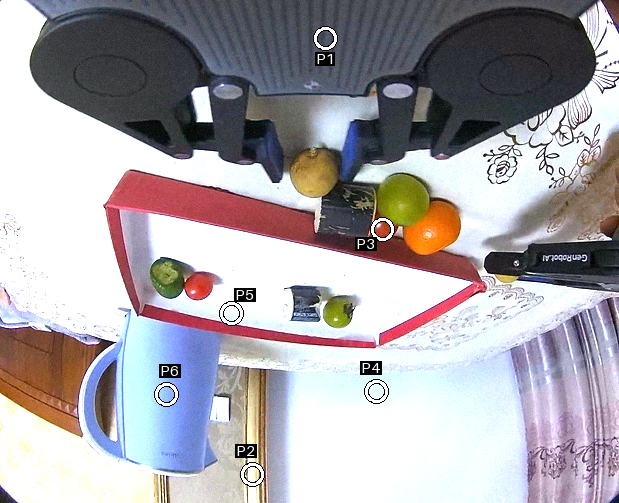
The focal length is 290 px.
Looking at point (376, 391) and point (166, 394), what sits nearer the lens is point (166, 394).
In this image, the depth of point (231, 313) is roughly 32 cm.
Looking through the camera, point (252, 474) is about 72 cm away.
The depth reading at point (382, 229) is 19 cm.
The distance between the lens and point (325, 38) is 4 cm.
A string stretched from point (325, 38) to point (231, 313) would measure 32 cm.
